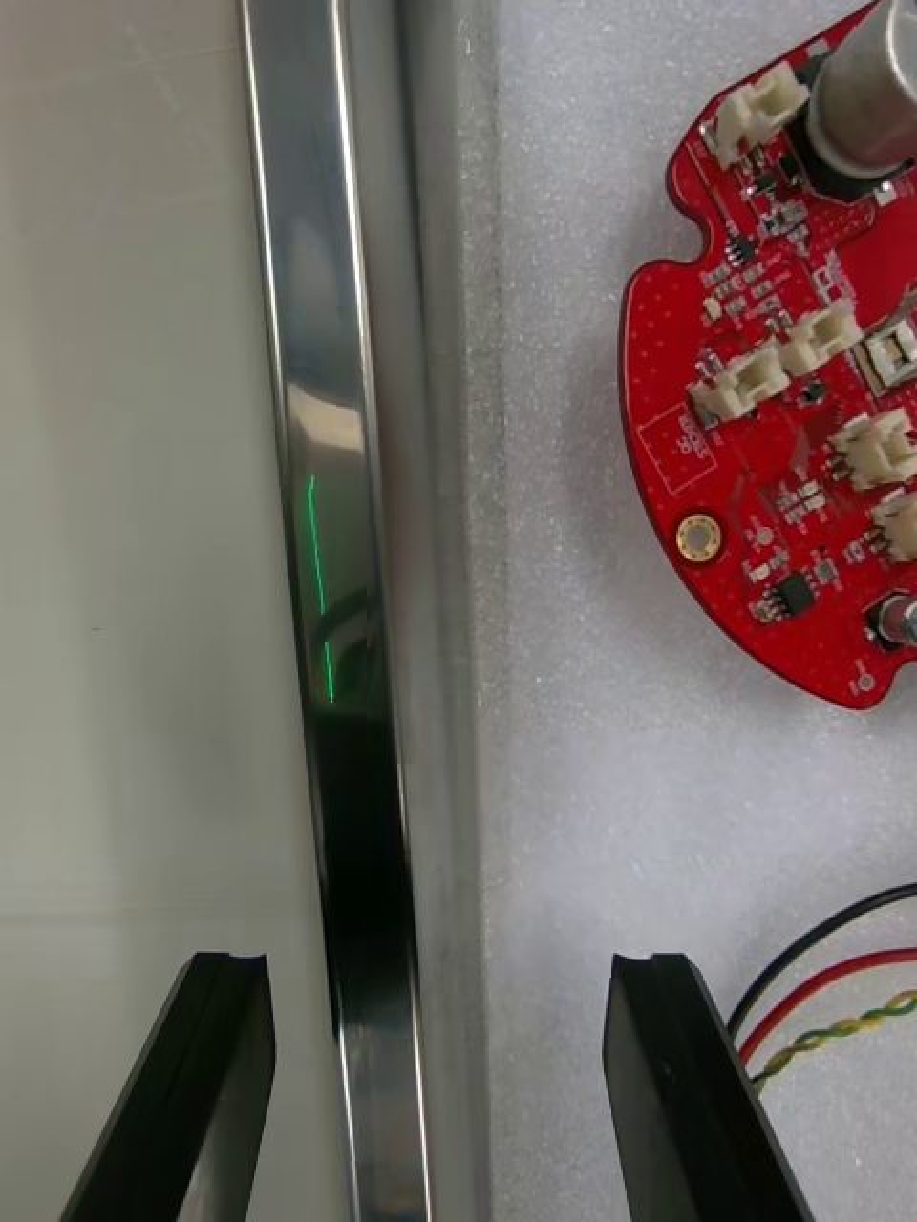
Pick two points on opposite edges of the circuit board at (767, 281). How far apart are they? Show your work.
True size: about 7.2 cm
Endpoints: (767, 65), (767, 669)
Apparent size = 669 - 65 = 604 px
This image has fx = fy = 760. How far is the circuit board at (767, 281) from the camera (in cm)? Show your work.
Distance from the camera = focal length * true size / apparent size = 760 * 7.2 / 604 = 9.1 cm
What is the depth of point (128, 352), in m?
0.107
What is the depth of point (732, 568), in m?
0.096
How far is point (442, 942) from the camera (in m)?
0.117
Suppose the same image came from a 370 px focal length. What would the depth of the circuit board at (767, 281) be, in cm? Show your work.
Distance from the camera = focal length * true size / apparent size = 370 * 7.2 / 604 = 4.4 cm
